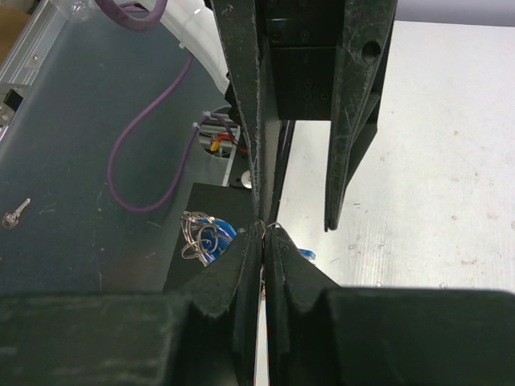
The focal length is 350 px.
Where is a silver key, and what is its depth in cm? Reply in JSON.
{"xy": [10, 220], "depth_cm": 53.7}
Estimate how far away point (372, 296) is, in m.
0.034
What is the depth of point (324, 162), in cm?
52.7
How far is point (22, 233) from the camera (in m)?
0.527
